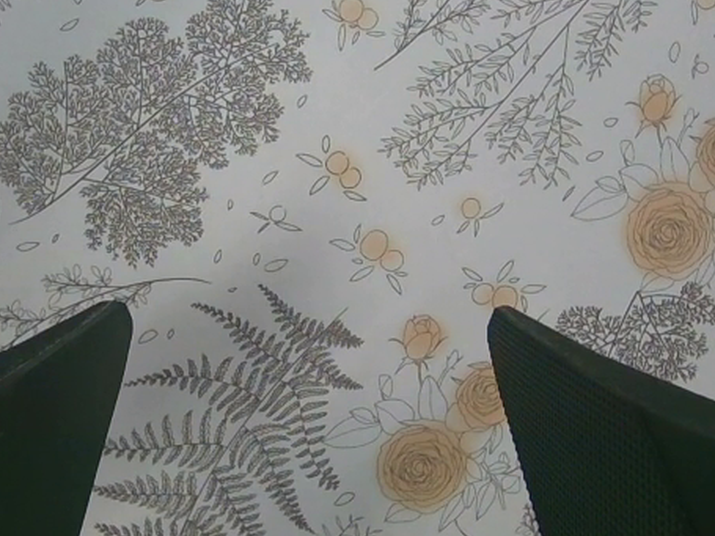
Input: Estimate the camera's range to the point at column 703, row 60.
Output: About 0.265 meters.
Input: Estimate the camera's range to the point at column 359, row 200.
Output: About 0.251 meters.
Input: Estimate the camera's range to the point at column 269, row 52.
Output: About 0.237 meters.
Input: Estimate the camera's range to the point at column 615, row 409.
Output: About 0.092 meters.
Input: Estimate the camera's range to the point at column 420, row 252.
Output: About 0.258 meters.
